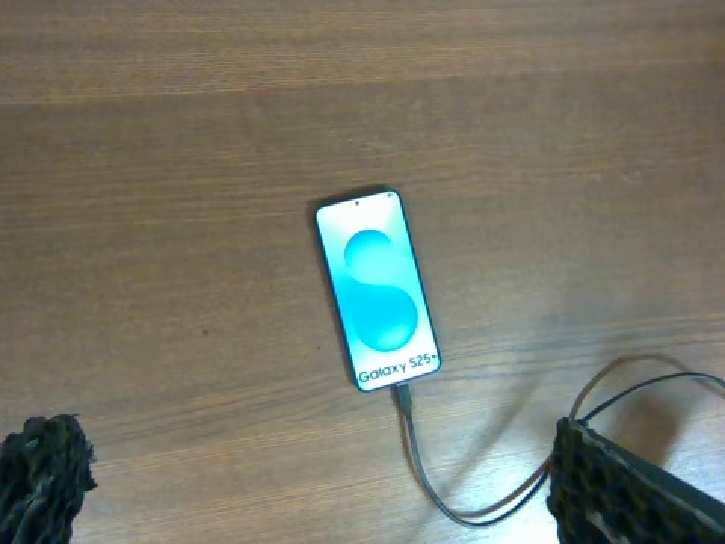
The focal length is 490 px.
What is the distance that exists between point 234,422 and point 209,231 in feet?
0.507

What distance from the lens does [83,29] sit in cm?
36.8

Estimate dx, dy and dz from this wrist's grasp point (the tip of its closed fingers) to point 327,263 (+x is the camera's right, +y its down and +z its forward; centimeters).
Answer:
(-2.2, -4.1, 31.1)

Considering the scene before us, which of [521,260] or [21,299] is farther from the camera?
[521,260]

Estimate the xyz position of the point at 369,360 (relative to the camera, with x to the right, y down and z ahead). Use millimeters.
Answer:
(5, 73, 407)

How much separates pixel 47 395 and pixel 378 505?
0.279 m

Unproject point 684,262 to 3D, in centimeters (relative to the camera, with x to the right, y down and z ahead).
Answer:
(31.0, -0.9, 49.2)

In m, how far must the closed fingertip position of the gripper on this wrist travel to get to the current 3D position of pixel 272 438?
0.323

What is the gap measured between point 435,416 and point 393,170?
215 mm

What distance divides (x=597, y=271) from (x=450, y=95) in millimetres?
211

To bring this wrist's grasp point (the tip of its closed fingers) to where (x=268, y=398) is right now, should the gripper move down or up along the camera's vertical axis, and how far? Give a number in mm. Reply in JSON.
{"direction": "down", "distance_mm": 69}

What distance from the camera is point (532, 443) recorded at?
449mm

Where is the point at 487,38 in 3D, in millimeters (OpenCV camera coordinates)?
(112, -211, 449)

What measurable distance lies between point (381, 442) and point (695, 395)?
0.315 m

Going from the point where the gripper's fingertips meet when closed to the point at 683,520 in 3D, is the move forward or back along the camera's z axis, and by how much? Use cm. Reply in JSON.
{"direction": "back", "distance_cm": 2.9}

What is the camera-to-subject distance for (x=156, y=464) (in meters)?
0.372

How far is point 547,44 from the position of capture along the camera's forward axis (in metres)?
0.463

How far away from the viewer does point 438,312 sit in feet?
1.414

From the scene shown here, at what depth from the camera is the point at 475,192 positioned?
17.41 inches

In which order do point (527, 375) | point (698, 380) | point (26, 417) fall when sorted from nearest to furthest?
point (26, 417), point (527, 375), point (698, 380)

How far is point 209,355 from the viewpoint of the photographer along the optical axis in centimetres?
38.4

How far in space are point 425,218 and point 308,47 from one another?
6.88 inches

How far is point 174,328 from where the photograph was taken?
0.379 meters

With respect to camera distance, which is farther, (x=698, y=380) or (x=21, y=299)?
(x=698, y=380)

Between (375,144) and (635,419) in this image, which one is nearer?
(375,144)

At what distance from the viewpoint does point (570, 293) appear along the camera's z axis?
46.2 cm

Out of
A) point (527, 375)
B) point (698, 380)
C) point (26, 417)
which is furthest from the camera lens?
point (698, 380)
